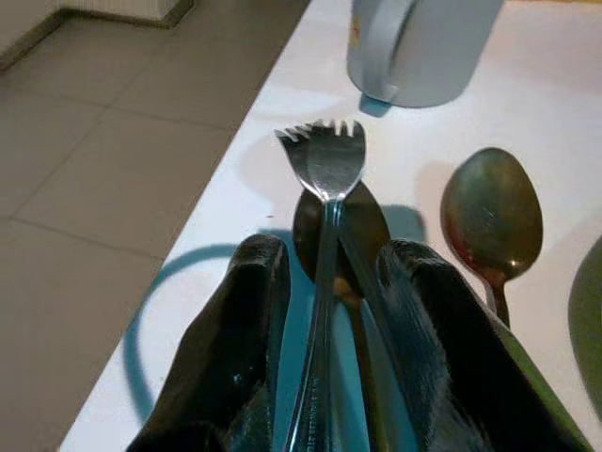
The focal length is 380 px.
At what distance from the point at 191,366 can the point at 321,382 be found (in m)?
0.084

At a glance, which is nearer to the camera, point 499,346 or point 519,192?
point 499,346

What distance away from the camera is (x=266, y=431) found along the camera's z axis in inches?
2.75

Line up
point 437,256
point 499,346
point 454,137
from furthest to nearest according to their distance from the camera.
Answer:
point 454,137, point 437,256, point 499,346

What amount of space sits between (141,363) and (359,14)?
0.186 m

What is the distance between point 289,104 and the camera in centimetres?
23.4

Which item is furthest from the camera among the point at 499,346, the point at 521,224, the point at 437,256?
the point at 521,224

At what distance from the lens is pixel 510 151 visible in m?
0.205

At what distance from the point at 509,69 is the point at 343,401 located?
23.5 cm

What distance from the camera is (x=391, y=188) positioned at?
0.191 metres

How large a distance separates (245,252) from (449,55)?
15.8 cm

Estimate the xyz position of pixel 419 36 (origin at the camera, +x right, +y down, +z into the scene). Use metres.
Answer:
(0.055, -0.085, 0.175)

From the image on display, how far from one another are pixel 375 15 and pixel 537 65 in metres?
0.149

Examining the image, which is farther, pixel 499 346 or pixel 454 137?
pixel 454 137

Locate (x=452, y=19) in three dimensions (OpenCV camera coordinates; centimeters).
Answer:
(6.9, -9.1, 17.1)

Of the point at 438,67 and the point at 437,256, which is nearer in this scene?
the point at 437,256

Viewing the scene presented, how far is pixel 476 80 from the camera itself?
0.796 ft

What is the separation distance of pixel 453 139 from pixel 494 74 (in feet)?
0.237

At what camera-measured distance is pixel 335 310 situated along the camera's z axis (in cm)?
15.1

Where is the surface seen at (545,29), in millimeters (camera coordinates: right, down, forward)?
(178, -139, 276)

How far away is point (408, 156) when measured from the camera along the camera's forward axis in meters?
0.204

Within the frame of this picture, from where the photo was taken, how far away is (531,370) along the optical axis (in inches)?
2.44

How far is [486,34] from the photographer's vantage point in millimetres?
194
